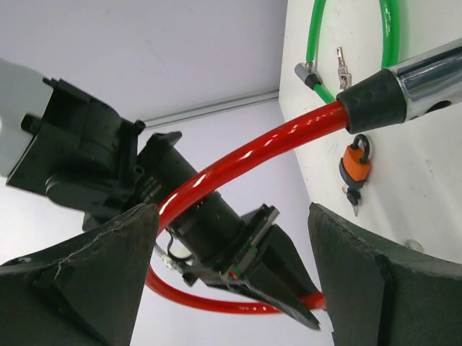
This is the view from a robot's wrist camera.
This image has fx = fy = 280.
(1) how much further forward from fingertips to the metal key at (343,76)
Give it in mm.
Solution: 247
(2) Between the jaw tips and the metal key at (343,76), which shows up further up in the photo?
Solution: the metal key at (343,76)
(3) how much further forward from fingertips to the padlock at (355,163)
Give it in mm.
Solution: 156
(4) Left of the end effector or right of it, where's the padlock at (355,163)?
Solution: right
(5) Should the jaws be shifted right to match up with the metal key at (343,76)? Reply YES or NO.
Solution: YES
